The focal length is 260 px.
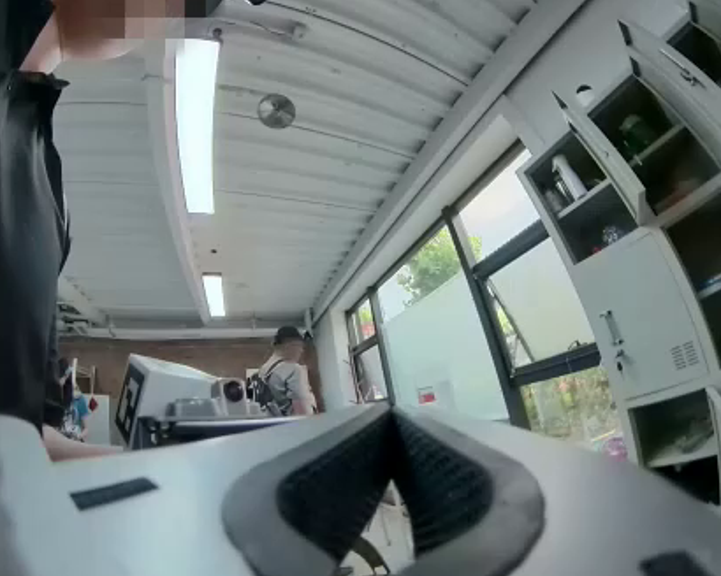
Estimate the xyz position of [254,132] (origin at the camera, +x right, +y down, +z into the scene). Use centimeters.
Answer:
(-77.5, -107.7, 168.3)

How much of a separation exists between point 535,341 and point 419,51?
6.781 feet

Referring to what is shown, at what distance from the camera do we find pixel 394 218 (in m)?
2.525

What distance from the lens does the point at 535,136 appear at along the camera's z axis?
1186mm

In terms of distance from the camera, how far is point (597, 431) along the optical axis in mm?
1143

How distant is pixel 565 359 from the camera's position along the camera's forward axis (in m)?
1.320

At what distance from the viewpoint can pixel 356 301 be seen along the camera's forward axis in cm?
417.3

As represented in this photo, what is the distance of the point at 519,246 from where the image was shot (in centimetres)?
160.1

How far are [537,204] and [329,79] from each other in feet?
4.763

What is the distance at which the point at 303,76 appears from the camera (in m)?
1.372

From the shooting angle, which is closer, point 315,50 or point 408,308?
point 315,50

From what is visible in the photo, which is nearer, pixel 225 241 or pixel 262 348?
pixel 225 241

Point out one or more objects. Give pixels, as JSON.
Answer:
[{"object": "lockers", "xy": [695, 267]}]

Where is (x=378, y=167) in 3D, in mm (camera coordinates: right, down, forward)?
(140, -1040, 2169)

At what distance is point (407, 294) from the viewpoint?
3.020 m

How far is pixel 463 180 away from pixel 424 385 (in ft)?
5.353

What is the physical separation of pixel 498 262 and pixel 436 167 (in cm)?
90.6

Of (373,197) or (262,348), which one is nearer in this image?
(373,197)
